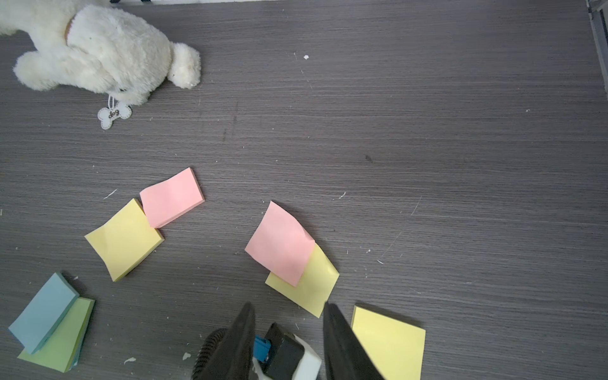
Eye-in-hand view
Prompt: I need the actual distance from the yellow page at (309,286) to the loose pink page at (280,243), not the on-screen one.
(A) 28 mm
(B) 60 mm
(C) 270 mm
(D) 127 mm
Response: (B) 60 mm

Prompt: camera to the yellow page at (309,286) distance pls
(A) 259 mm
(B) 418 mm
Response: (A) 259 mm

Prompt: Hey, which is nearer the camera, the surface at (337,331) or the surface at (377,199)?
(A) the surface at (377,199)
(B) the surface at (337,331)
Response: (B) the surface at (337,331)

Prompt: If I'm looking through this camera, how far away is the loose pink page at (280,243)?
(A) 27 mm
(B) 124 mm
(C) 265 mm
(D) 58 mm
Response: (C) 265 mm

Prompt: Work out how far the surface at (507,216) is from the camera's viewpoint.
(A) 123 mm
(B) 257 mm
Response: (B) 257 mm

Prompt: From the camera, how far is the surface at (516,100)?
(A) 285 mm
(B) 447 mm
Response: (A) 285 mm

